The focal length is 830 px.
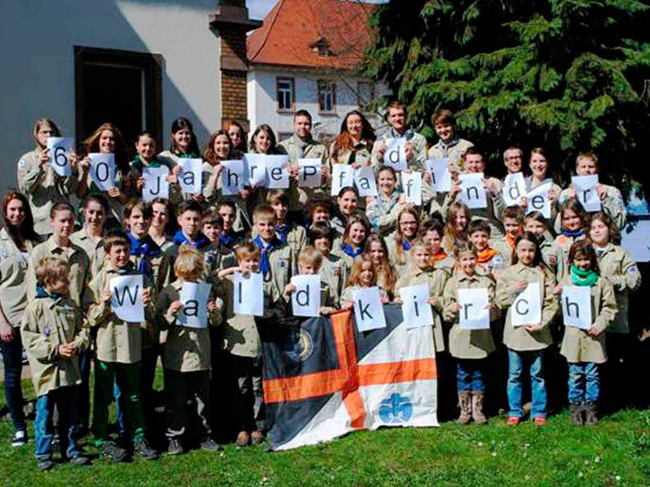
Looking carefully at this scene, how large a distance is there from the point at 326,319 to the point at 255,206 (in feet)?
5.94

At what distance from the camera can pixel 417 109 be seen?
1108 centimetres

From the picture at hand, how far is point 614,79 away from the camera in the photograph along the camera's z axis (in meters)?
9.76

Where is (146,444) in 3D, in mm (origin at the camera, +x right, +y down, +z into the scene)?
(-1457, 1638, 6757)

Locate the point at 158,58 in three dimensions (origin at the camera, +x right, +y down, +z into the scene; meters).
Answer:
(-2.67, -2.96, 13.27)

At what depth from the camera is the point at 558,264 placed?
775 centimetres

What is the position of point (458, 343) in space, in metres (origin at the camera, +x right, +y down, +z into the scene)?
(1.21, 0.90, 7.51)

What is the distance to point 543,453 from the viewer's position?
6.56 m

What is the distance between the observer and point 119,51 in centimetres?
1294

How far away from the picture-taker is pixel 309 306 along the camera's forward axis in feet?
23.7

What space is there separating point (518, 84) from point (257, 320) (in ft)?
16.0

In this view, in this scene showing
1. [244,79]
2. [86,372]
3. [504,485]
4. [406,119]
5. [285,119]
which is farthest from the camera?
[285,119]

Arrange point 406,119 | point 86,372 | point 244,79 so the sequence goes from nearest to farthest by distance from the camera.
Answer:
point 86,372 → point 406,119 → point 244,79

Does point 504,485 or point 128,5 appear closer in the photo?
point 504,485

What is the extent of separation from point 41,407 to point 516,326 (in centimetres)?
406

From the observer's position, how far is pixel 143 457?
6.67 m

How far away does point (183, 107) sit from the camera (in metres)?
13.5

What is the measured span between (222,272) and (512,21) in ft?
18.3

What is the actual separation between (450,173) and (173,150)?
2.92 meters

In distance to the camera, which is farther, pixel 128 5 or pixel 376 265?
pixel 128 5

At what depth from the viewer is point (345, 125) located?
365 inches

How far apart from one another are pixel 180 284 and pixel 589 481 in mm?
3517

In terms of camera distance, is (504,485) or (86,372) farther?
(86,372)
